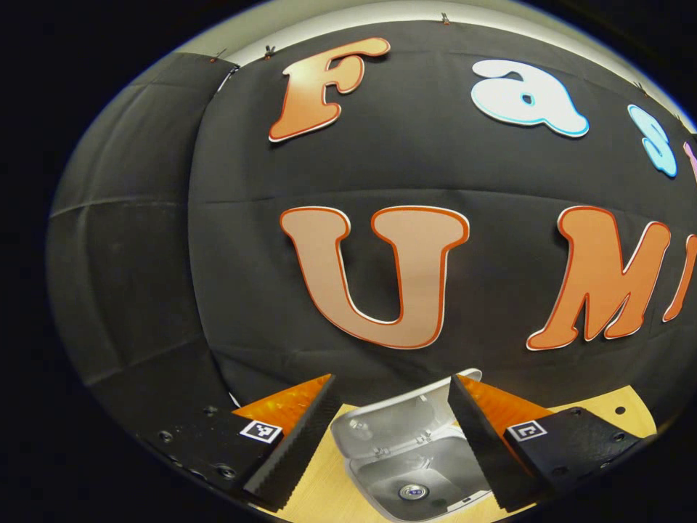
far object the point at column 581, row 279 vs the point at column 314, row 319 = The point at column 314, row 319.
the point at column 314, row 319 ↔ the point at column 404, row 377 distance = 25.4 cm.
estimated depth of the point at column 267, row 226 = 44.3 cm.
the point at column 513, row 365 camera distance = 34.8 cm.
